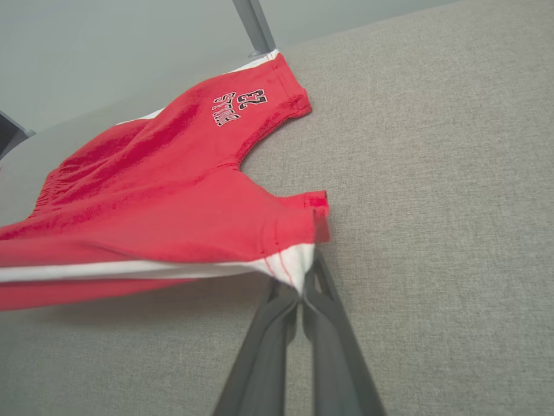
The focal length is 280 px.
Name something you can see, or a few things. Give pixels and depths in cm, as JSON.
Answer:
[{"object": "grey upright post", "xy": [253, 23], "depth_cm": 68.2}]

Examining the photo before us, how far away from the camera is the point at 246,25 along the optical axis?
26.96 inches

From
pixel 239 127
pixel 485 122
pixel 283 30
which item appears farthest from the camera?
pixel 283 30

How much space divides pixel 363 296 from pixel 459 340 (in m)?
0.05

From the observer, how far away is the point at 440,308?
0.14m

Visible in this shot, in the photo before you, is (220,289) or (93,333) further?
(93,333)

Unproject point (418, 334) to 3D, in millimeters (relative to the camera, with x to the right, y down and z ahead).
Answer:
(75, 67, 142)

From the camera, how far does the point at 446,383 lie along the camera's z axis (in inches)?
4.94

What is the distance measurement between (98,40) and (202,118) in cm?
67.4

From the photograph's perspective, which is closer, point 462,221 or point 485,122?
point 462,221

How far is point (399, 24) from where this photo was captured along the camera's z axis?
34.2 cm

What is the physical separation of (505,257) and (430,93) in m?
0.16

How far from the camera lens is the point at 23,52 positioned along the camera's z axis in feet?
2.76

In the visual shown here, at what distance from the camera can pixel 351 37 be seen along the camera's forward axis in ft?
1.18

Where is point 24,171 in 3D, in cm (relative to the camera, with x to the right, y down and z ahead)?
(-41.1, -5.8, 48.7)

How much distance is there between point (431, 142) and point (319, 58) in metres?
0.20

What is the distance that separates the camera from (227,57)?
0.75m

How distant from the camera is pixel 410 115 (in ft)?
0.76
